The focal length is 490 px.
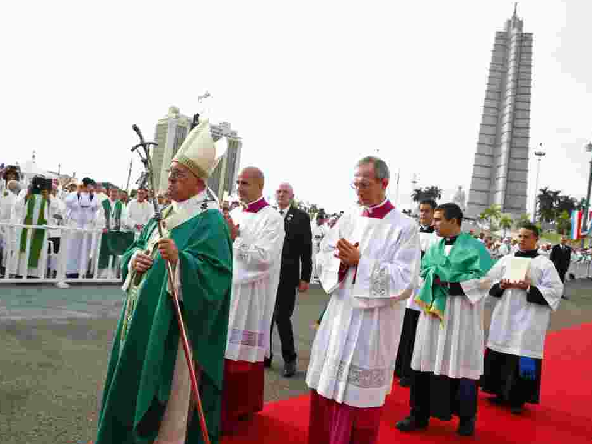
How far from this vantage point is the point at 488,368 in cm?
588

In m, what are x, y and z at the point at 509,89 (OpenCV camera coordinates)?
(20.33, -12.57, 47.18)

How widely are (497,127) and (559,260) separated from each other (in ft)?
116

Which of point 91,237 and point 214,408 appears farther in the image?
point 91,237

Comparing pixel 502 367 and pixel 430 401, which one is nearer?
pixel 430 401

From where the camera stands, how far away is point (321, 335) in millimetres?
3466

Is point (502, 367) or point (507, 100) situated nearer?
point (502, 367)

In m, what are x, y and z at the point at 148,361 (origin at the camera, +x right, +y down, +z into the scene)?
(-0.77, 0.73, 2.56)

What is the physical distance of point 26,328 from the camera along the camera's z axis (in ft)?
20.0

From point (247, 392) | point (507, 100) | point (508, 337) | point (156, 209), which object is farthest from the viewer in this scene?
point (507, 100)

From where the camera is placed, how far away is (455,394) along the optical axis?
15.5 ft

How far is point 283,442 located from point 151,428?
5.26ft

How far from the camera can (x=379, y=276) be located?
3211 millimetres

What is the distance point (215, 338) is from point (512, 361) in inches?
162

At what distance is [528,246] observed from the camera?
5818 mm

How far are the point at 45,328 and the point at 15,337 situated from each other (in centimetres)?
55

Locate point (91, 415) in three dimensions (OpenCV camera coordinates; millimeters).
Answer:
(-1652, 1563, 3939)

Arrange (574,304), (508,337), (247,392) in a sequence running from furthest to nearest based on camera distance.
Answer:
(574,304)
(508,337)
(247,392)

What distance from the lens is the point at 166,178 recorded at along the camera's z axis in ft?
10.1

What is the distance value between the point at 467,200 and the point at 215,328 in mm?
49649

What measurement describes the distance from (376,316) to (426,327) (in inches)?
70.0

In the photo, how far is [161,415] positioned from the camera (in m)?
2.66

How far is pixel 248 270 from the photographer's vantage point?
14.3ft
